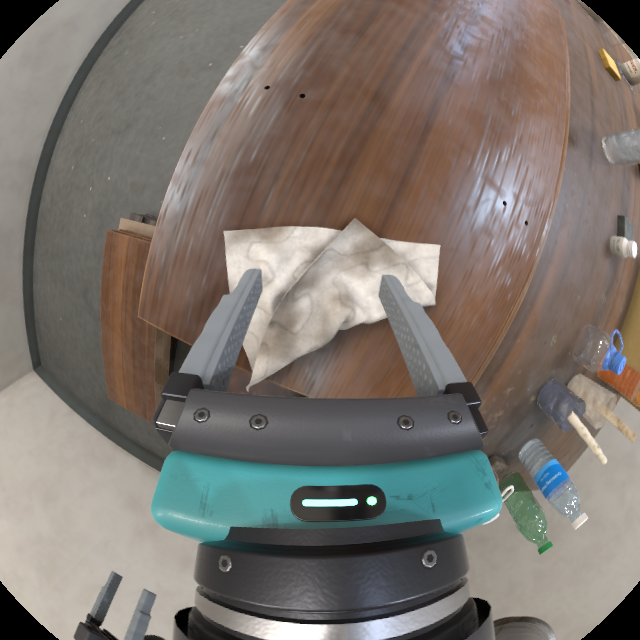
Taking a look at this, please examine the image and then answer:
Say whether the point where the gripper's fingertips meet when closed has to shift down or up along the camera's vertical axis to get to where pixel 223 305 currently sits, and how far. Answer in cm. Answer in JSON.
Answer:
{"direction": "down", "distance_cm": 1.8}

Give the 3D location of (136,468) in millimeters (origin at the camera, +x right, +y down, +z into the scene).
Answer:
(-1377, 1115, 1271)

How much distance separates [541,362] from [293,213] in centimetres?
40.9

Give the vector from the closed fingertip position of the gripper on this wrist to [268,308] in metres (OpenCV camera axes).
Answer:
(-0.044, 0.016, 0.039)

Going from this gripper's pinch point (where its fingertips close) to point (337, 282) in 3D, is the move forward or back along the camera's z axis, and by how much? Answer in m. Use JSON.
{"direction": "forward", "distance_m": 0.035}

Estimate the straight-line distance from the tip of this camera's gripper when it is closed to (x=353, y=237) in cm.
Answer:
5.1

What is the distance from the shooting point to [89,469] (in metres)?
1.00

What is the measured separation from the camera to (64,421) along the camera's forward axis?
3.722 ft

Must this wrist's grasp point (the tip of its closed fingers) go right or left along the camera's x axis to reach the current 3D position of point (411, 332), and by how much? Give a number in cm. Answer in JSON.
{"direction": "right", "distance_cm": 4.2}

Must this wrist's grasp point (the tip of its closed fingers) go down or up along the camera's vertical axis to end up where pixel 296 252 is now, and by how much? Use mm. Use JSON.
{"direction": "up", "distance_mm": 29}

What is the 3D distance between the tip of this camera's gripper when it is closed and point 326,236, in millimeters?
50

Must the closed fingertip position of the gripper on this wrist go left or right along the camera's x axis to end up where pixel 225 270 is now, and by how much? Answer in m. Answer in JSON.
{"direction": "left", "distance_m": 0.084}

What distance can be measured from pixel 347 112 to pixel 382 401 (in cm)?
22.0

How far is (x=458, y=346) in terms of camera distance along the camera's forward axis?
22.0 centimetres

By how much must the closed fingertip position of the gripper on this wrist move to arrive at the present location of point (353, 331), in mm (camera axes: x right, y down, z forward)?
(28, 36, 52)

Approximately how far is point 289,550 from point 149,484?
207.4 centimetres

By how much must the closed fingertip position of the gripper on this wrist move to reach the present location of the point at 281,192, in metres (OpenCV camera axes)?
(-0.033, -0.078, 0.017)

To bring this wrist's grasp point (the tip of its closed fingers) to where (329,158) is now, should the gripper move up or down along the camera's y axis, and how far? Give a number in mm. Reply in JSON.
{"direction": "up", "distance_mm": 106}

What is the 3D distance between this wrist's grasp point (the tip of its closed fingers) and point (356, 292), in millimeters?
48

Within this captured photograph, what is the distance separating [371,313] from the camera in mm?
198
